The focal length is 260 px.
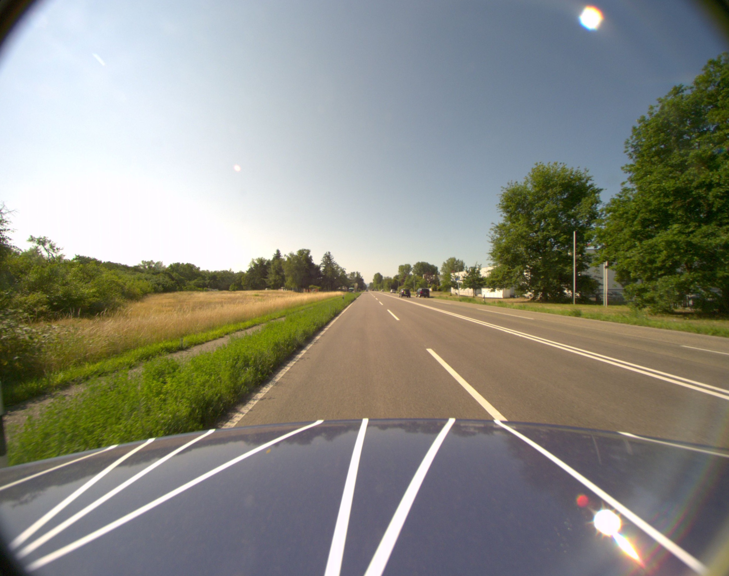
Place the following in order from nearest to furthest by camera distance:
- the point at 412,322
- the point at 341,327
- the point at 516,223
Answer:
the point at 341,327
the point at 412,322
the point at 516,223

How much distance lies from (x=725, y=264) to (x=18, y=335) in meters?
25.3

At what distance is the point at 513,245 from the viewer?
95.1 ft

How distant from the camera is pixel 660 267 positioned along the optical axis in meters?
14.3

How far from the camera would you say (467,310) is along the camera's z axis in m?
17.5

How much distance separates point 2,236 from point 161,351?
41.8 ft

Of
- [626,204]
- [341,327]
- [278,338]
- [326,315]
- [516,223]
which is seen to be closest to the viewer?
[278,338]

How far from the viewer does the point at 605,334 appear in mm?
8808

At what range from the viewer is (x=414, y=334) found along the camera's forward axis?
355 inches

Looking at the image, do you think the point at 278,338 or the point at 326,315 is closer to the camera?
the point at 278,338

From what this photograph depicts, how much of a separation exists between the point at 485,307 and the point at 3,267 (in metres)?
28.4

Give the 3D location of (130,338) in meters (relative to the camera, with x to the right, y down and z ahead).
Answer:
(-6.45, 1.31, 7.01)

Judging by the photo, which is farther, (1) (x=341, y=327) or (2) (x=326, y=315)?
(2) (x=326, y=315)

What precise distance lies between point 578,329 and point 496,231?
2483 centimetres

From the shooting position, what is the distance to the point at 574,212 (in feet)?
83.8

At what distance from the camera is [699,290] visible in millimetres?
12807

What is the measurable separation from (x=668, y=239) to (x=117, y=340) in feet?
77.6

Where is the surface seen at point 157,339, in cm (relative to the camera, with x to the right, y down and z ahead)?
(-628, 145, 772)

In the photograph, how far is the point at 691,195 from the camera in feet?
44.5

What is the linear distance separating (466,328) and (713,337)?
7.58m

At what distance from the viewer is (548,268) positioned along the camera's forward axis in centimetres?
2608

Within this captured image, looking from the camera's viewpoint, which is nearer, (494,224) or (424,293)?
(494,224)

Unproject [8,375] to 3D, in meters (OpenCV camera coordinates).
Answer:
(-6.16, 1.46, 4.41)
